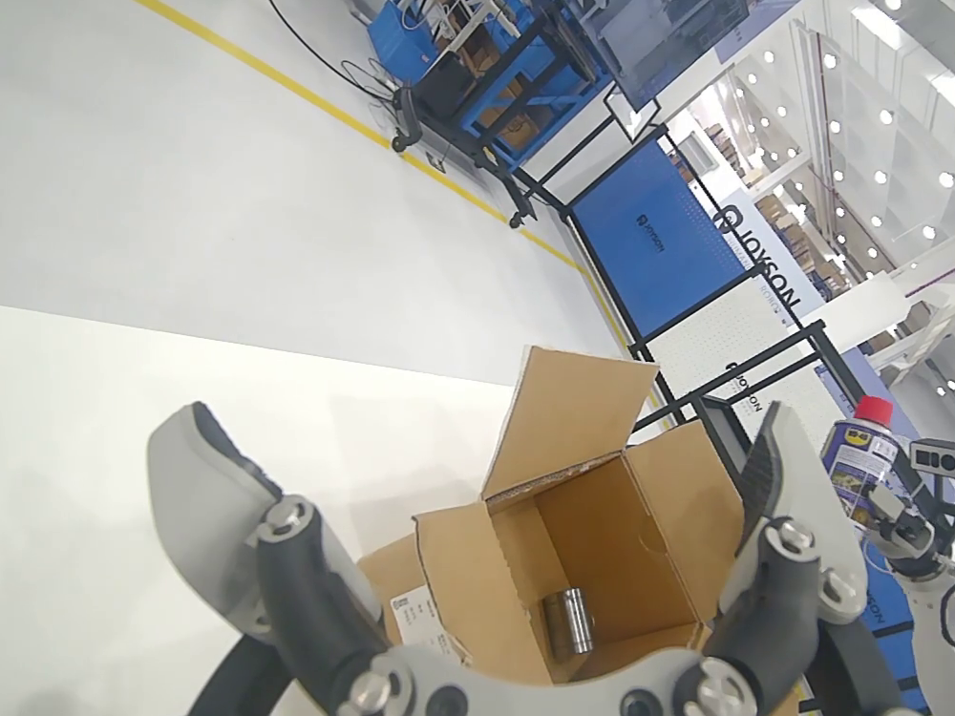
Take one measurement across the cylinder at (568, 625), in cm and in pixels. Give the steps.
Physical size ≈ 7.5 cm
Edge pixels: (561, 591), (576, 656)
Size in the image = √((576 - 561)² + (656 - 591)²) = 67 px
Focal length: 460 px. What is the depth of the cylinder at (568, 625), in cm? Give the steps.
Distance = focal length × physical size / size in the image = 460 × 7.5 / 67 = 51.5 cm
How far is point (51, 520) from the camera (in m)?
0.257
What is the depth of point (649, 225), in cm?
359.1
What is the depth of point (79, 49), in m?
1.173
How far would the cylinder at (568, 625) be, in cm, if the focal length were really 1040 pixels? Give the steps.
Distance = focal length × physical size / size in the image = 1040 × 7.5 / 67 = 116.4 cm
